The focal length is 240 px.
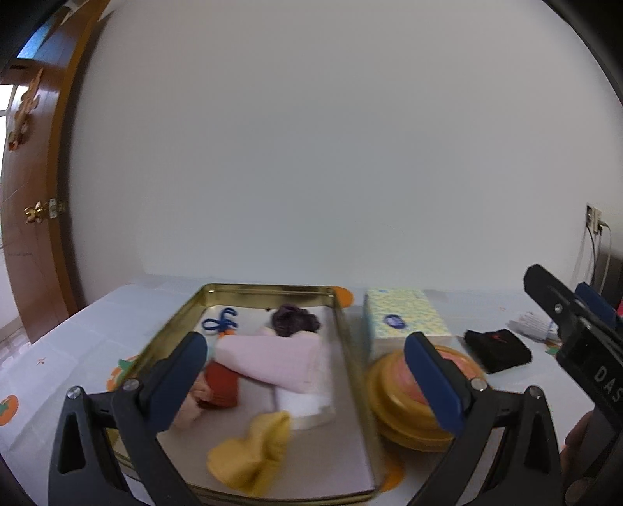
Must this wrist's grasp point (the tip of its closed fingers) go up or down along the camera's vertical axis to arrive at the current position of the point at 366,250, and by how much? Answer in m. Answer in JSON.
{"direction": "up", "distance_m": 0.066}

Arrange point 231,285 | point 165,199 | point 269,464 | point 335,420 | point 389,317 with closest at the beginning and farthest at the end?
1. point 269,464
2. point 335,420
3. point 389,317
4. point 231,285
5. point 165,199

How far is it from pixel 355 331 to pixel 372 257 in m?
0.185

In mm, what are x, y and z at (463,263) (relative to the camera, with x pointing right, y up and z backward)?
(338, 5, -431)

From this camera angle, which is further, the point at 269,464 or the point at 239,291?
the point at 239,291

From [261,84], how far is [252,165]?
0.568ft

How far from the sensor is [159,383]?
0.207ft

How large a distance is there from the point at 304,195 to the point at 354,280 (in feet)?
0.625

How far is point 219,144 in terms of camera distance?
405mm

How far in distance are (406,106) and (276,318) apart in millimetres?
431

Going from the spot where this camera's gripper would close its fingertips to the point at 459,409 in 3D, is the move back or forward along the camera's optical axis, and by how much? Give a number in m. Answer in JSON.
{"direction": "back", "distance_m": 0.076}

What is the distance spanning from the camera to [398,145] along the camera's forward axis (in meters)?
0.375

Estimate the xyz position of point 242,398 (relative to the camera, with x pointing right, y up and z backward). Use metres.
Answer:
(-0.057, -0.119, -0.186)

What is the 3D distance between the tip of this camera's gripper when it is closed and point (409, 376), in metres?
0.097

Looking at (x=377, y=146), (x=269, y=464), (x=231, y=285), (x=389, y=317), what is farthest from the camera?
(x=377, y=146)

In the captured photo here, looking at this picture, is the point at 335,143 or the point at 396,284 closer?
the point at 335,143

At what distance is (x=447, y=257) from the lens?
0.432m

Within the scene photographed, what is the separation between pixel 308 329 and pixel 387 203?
11.10 inches

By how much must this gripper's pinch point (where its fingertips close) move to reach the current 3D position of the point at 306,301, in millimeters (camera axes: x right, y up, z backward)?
(1, -15, -210)

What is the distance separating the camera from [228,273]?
490mm

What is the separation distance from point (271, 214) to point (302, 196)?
6.8 centimetres

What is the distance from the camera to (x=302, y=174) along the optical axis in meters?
0.413

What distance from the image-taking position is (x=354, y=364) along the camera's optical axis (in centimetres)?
18.7

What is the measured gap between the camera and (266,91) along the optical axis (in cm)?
36.3

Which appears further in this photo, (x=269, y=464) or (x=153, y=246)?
(x=153, y=246)

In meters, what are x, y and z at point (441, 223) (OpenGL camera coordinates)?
(0.268, 0.085, -0.411)

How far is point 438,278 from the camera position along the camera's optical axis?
447 mm
